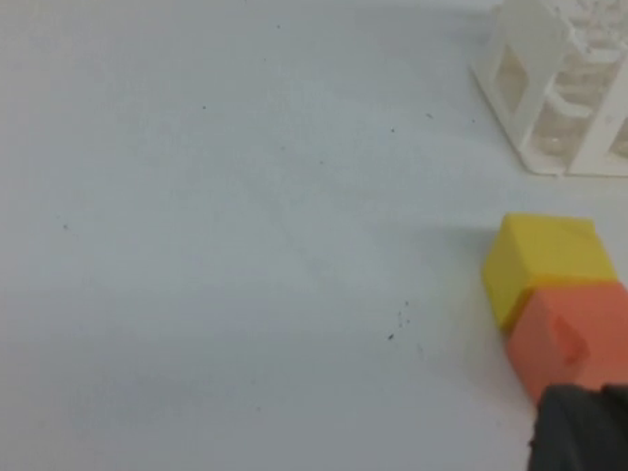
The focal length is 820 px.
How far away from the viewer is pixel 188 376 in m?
0.270

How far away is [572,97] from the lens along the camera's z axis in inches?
15.89

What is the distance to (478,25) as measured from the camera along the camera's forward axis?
0.531 metres

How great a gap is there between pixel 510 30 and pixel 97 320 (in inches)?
10.60

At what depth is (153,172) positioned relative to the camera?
1.173ft

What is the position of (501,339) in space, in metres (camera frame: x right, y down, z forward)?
(0.069, 0.038, 0.306)

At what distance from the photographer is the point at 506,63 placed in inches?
17.44

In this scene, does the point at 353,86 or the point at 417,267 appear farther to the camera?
the point at 353,86

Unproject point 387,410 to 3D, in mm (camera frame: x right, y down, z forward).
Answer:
(24, 57, 271)

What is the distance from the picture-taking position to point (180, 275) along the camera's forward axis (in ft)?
1.009

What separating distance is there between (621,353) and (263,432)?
0.380ft

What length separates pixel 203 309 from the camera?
0.295 metres

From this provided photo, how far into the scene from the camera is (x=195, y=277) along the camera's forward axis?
30.8 cm

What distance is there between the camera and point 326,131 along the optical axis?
1.329 ft

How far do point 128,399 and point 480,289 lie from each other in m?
0.142

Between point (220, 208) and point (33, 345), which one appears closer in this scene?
point (33, 345)

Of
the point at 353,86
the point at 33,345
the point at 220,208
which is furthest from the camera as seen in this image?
the point at 353,86

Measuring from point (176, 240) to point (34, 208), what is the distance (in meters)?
0.058

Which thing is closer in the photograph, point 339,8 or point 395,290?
point 395,290

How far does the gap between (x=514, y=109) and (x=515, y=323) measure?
0.520ft

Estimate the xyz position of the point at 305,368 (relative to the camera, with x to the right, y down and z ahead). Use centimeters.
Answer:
(-0.3, 4.5, 28.0)

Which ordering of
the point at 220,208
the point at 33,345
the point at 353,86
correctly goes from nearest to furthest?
the point at 33,345
the point at 220,208
the point at 353,86

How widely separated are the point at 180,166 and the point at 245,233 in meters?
0.053
